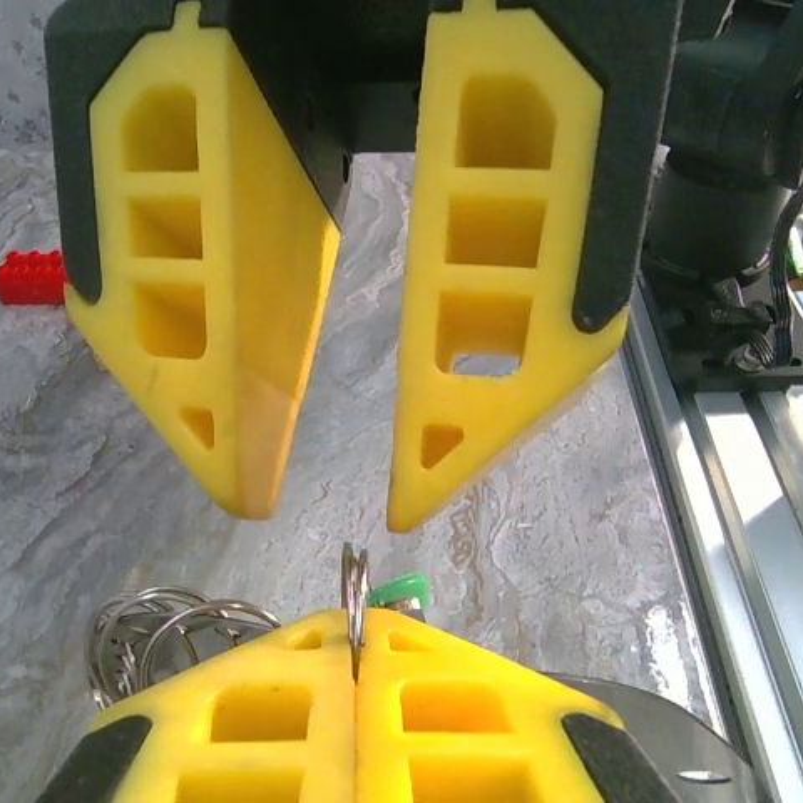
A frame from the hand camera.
Horizontally, the red block near (30, 280) is offset from the gripper to the left.
The green tag near (414, 589) is located 0.17 meters from the end effector's fingertips.
The camera depth at the red block near (30, 280) is 0.43 meters.
